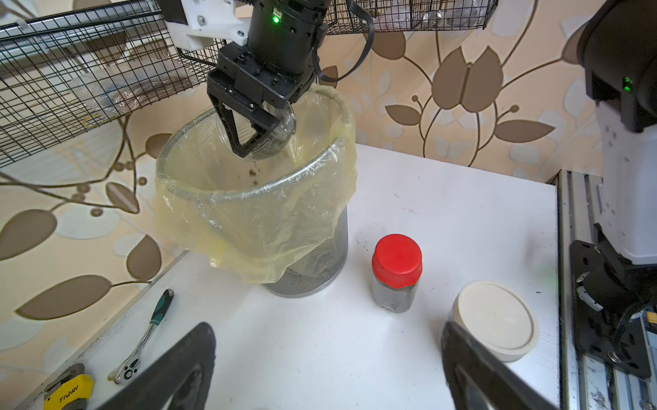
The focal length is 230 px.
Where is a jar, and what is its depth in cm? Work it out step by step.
Location: (398, 254)
Endpoints: (372, 265), (418, 279)
Span in pixels = √((418 - 372)² + (279 - 265)²) = 48 px
Real span ≈ 6.3 cm
Distance = focal length · real span / span in pixels = 230 · 6.3 / 48 = 30.2 cm
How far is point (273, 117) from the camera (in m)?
0.235
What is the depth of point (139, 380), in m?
0.064
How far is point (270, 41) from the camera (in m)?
0.206
